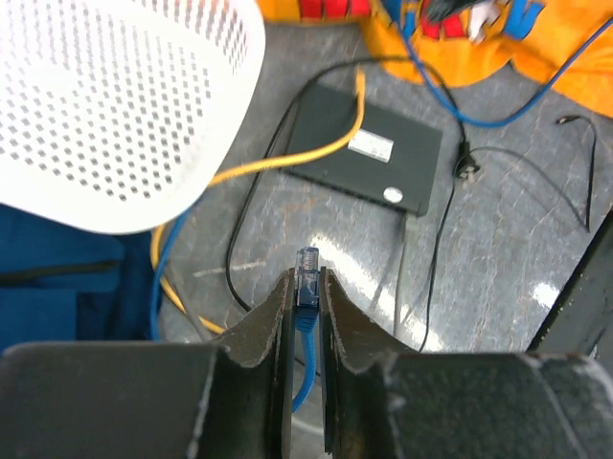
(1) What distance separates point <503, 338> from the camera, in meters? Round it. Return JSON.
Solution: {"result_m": 0.42}
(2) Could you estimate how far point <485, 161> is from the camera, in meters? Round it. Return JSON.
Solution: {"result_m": 0.45}
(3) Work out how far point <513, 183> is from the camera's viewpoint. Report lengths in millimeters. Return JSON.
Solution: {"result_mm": 454}
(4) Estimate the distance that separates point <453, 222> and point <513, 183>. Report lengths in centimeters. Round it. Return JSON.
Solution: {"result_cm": 10}
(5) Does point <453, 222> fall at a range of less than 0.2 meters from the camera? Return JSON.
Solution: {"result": false}
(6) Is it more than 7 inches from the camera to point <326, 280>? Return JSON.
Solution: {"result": false}
